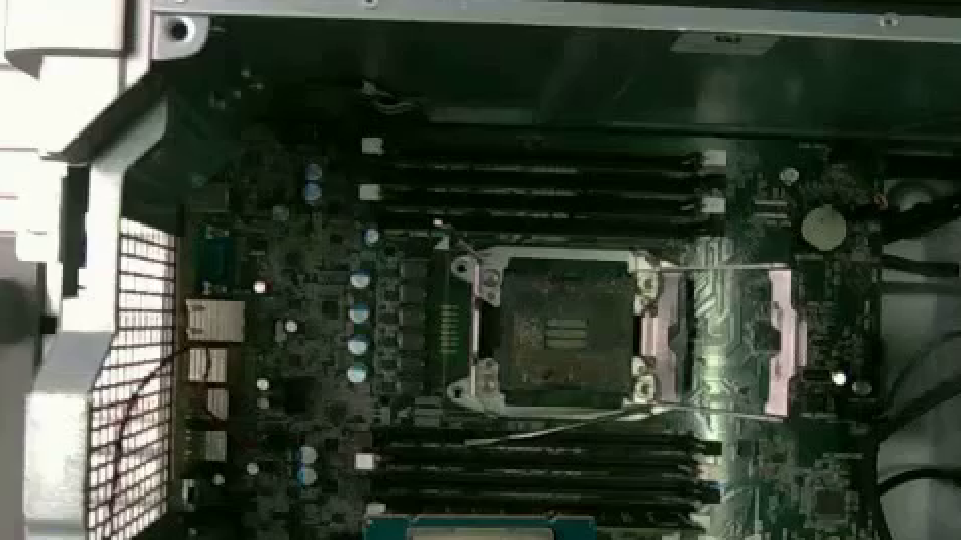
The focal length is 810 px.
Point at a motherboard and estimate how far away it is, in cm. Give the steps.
Position in the image: (618, 330)
Opposite edges: (190, 398), (865, 428)
Apparent size = sqrt((865 - 190)**2 + (428 - 398)**2) = 676 px
Physical size ~ 30.3 cm
Depth = focal length * physical size / apparent size = 810 * 30.3 / 676 = 36.3 cm
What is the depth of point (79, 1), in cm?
22.0
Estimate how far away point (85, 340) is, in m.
0.236
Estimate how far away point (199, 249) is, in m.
0.362
